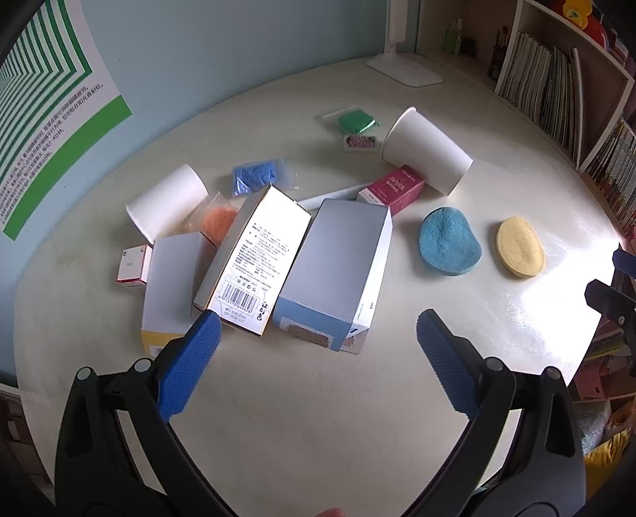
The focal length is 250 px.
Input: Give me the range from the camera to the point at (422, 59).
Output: 43.9cm
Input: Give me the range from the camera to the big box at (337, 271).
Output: 18.5cm
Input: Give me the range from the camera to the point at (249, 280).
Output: 17.1cm
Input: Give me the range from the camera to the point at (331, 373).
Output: 18.4cm
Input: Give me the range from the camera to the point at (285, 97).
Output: 37.0cm
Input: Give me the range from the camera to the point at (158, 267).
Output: 20.0cm
